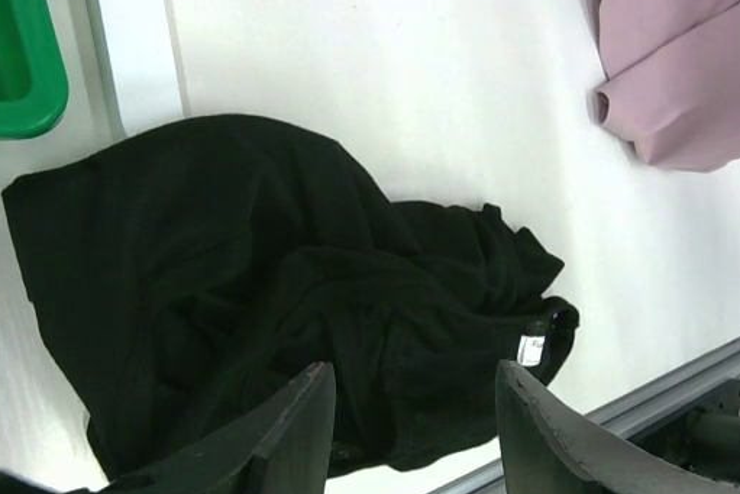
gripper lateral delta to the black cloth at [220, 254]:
left 8.4 cm
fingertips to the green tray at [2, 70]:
22.2 cm
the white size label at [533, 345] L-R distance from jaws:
right 7.2 cm
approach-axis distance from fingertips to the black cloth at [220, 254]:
9.1 cm
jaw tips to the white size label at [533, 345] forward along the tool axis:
11.7 cm
